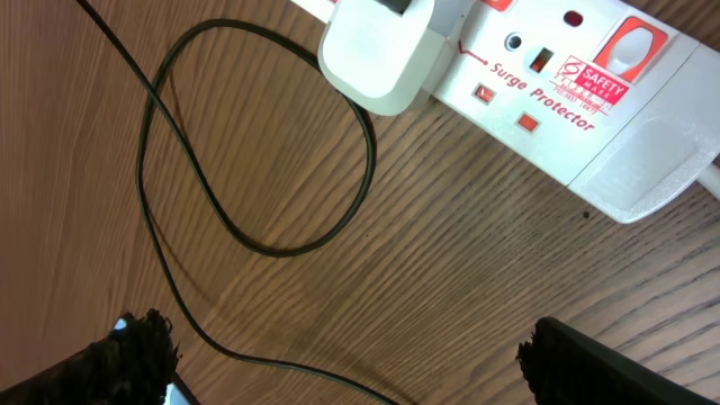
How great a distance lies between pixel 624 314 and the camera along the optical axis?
18.0 cm

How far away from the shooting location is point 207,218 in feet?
1.00

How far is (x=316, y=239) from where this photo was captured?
0.841ft

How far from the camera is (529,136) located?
0.497ft

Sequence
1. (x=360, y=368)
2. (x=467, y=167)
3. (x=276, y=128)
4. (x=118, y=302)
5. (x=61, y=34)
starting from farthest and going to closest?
(x=118, y=302) → (x=61, y=34) → (x=360, y=368) → (x=276, y=128) → (x=467, y=167)

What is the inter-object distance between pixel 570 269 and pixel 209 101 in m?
0.25

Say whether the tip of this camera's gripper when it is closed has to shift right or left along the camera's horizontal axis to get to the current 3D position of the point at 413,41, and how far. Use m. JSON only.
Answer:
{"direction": "right", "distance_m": 0.021}

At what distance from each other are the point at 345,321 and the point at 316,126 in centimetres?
14.0

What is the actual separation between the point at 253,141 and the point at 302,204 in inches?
2.22

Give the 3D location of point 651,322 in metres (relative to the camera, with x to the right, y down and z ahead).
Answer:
(0.143, 0.059, 0.175)

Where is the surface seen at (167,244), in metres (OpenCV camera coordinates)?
(-0.179, 0.041, 0.342)

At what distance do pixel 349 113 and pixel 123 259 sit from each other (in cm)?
32.0

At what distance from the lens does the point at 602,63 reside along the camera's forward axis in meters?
0.13

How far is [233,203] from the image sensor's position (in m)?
0.28

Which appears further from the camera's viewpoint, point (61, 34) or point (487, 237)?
point (61, 34)

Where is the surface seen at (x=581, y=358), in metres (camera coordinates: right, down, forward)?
(0.047, 0.033, 0.076)

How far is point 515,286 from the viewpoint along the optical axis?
0.658ft

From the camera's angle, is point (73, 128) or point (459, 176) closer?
point (459, 176)

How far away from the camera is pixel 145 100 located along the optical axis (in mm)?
297

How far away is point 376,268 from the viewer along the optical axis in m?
0.24

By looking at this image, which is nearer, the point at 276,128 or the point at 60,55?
the point at 276,128

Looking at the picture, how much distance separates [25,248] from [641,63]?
0.68 metres

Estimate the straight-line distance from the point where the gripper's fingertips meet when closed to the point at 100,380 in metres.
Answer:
0.06

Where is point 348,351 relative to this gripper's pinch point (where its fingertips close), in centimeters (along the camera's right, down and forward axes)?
(-0.6, 7.8, 17.9)

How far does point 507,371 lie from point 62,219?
491 mm

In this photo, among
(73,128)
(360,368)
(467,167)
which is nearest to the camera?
(467,167)

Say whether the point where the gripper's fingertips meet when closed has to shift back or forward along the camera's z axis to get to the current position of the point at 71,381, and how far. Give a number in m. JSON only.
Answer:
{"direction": "back", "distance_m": 0.034}
